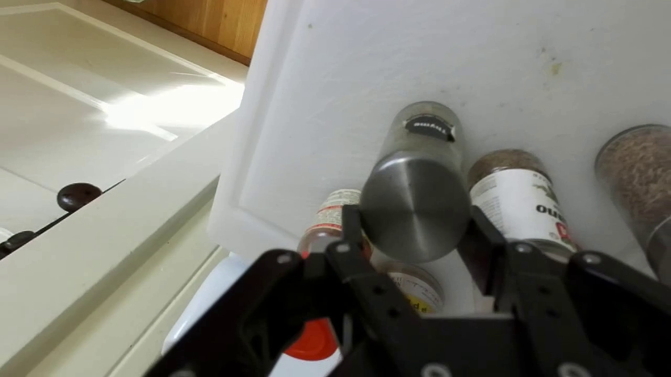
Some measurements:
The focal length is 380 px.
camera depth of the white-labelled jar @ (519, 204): 17.1 cm
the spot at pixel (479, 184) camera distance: 20.2 cm
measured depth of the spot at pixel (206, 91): 108.5 cm
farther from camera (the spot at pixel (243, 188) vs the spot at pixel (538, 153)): The spot at pixel (243, 188)
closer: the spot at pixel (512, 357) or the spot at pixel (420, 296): The spot at pixel (512, 357)
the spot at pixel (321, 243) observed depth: 22.6 cm
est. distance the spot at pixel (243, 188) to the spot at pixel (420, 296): 15.6 cm
